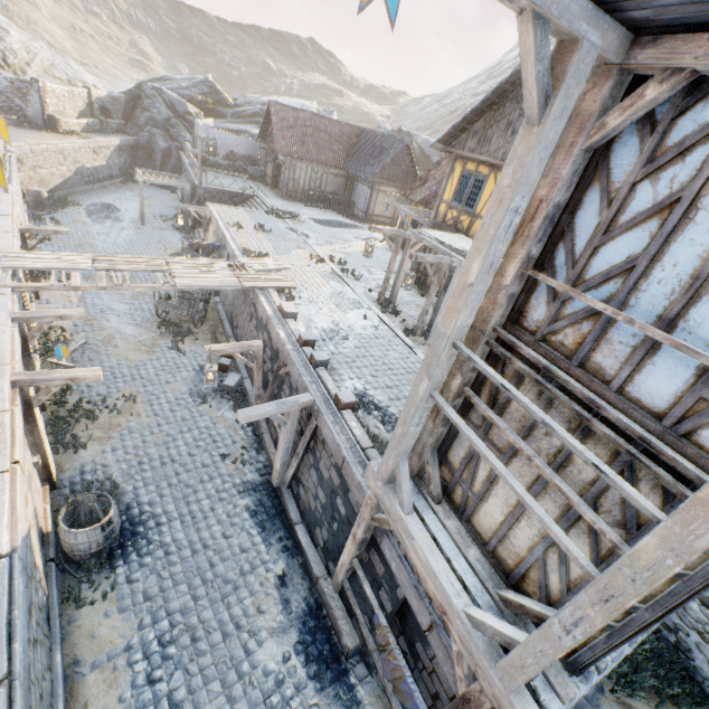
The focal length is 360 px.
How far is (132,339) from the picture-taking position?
1420 cm

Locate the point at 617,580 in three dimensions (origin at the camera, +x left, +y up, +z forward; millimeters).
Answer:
(-2110, -1813, 2877)

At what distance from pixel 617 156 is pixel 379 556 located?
22.6 feet

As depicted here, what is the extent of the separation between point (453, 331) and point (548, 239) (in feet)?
5.08

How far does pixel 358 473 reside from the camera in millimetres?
7099

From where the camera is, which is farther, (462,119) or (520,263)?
(462,119)

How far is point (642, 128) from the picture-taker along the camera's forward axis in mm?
3338

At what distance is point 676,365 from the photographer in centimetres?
325

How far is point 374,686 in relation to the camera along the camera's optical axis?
21.5ft

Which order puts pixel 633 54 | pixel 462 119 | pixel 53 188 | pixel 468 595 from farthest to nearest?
pixel 53 188, pixel 462 119, pixel 468 595, pixel 633 54

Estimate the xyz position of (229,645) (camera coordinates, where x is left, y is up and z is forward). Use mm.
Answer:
(2363, -5508, 6795)

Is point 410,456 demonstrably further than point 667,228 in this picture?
Yes

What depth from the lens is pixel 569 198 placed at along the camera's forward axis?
157 inches

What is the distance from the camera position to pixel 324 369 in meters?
9.65

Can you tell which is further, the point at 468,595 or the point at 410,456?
the point at 410,456

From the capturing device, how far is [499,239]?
3750mm

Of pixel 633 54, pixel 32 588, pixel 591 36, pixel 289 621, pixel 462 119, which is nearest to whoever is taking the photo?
pixel 591 36

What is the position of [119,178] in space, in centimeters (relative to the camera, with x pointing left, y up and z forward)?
(2117, 1585, 3208)

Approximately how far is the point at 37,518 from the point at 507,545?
340 inches

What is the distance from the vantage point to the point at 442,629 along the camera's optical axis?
514 centimetres

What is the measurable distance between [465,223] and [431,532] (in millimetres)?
13530

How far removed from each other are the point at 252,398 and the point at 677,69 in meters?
12.0

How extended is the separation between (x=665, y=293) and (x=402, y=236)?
11020 mm
